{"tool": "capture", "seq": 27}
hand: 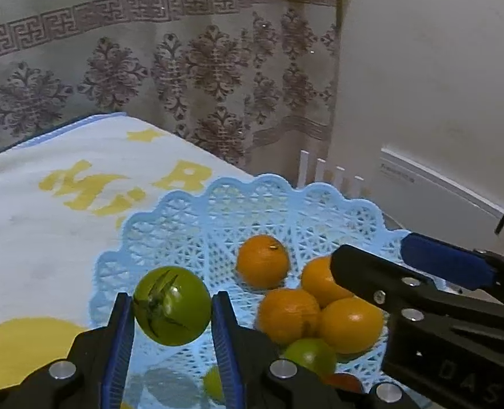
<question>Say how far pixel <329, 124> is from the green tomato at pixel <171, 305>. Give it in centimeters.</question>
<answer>101 cm</answer>
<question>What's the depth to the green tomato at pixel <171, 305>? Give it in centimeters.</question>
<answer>11 cm</answer>
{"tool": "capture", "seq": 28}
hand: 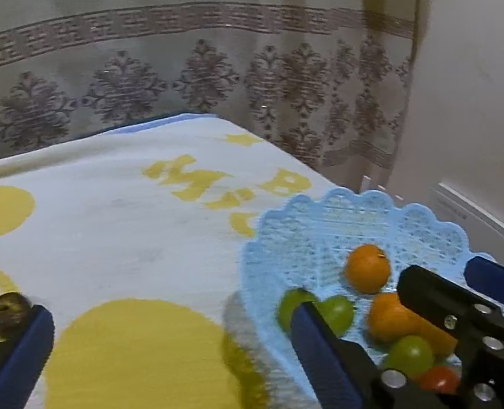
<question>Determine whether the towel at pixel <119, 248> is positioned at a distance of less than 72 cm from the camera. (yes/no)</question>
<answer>yes</answer>
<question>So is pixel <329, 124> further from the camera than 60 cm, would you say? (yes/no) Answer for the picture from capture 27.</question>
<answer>yes</answer>
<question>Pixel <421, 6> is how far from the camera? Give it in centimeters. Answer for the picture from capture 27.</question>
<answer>71 cm</answer>
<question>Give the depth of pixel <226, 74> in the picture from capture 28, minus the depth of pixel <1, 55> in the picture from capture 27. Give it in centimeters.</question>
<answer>24 cm</answer>
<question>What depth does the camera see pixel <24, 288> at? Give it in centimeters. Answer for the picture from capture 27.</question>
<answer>24 cm</answer>
